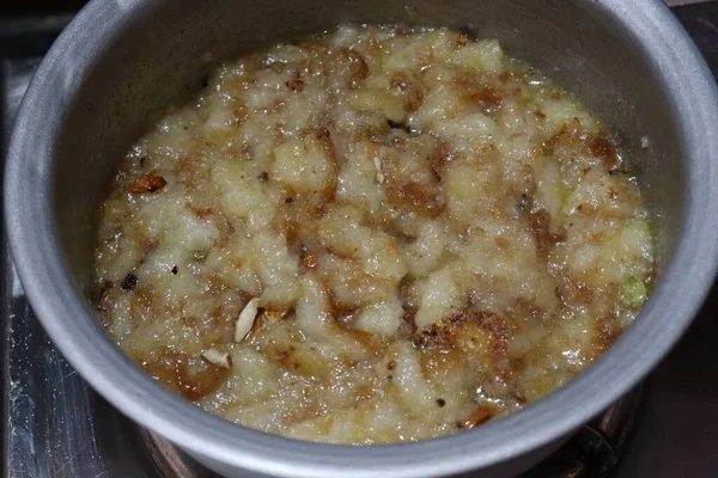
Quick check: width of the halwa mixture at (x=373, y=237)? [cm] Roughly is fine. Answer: Just about 16 cm.
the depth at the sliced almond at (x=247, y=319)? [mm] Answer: Close to 371 mm.
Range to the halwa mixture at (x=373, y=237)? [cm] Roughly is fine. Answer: About 38 cm from the camera.
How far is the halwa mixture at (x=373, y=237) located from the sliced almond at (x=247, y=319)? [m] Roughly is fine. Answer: It's about 0.04 m.
